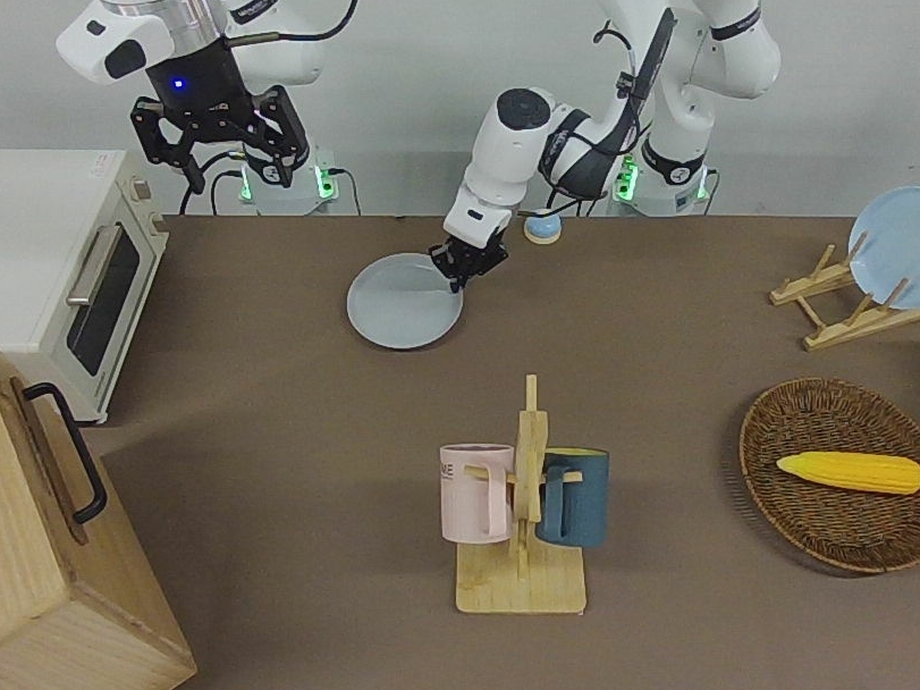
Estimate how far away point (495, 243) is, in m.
1.025
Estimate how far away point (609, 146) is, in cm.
92.0
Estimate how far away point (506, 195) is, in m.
0.934
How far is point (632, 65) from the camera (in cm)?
89.0
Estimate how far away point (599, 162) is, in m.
0.922
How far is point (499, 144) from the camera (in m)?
0.871
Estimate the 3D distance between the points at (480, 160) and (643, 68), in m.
0.239
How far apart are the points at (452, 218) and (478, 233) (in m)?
0.041
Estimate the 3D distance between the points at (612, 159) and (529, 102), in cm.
13.9
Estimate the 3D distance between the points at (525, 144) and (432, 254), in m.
0.252
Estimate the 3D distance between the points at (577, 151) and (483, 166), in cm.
13.0
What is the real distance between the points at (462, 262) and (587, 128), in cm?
27.3
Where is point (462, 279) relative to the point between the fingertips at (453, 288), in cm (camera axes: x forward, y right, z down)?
-3.1, 1.6, -1.2
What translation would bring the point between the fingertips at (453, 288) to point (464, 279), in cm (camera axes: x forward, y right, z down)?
-2.9, 2.0, -1.2
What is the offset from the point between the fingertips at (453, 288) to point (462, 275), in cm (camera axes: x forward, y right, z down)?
-3.3, 1.6, -1.9
